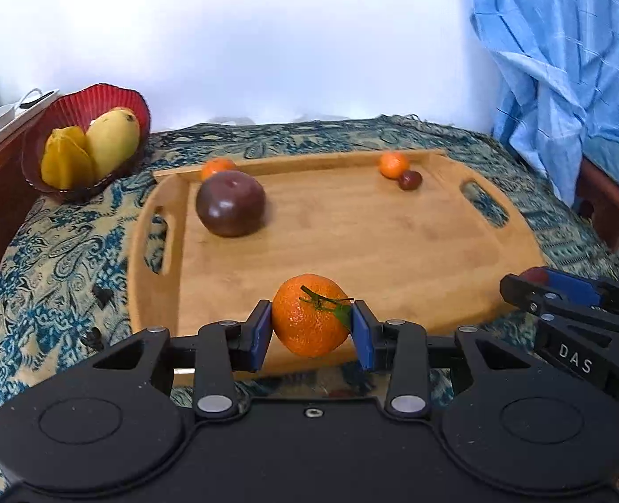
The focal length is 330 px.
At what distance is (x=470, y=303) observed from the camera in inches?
8.81

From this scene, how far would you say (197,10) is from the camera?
46.1 centimetres

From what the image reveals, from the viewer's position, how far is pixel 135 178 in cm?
34.6

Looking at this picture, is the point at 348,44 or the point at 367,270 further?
the point at 348,44

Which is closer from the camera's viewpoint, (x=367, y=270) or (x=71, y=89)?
(x=367, y=270)

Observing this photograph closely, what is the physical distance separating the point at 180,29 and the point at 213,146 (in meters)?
0.270

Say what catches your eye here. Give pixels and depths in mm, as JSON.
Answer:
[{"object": "orange tangerine", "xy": [309, 315], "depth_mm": 131}, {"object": "dark purple round fruit", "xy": [230, 203], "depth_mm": 276}, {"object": "red bowl", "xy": [72, 113], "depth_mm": 411}, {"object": "small tangerine", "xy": [394, 164], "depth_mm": 367}, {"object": "date", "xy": [409, 179], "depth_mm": 357}, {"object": "wooden tray", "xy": [359, 233], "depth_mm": 308}]

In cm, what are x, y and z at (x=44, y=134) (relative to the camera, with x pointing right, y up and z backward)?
(-41.6, 17.3, -36.7)

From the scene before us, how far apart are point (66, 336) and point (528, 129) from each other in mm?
841

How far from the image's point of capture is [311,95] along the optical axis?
2.021ft

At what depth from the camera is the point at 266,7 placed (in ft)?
1.591

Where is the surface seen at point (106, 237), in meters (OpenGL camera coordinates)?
(-0.208, 0.011, -0.294)

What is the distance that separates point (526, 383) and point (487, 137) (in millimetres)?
654

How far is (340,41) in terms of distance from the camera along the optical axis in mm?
552

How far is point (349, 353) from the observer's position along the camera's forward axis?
20.8 centimetres

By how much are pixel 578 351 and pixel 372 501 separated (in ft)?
0.428

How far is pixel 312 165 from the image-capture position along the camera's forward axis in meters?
0.387

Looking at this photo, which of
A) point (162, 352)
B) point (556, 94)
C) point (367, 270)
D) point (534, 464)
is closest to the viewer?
point (534, 464)
